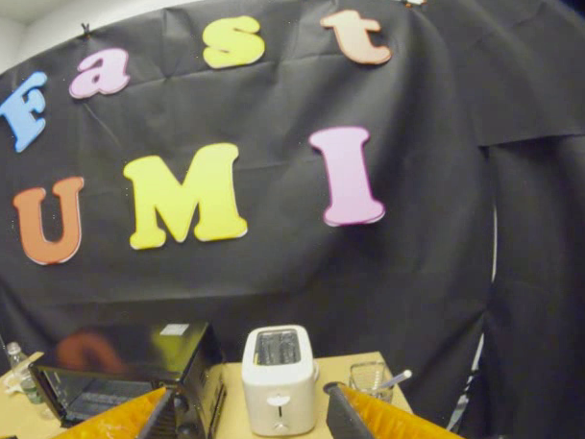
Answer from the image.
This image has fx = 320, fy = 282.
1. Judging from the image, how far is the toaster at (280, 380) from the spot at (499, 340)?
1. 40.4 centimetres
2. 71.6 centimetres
2
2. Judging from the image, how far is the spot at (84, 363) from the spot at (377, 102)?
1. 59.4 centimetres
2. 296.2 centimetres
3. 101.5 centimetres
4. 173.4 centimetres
3
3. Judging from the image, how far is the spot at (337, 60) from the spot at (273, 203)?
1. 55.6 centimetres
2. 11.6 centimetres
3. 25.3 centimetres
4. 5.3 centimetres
1
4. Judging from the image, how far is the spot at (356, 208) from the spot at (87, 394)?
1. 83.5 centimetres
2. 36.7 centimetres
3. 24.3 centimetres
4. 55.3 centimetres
1
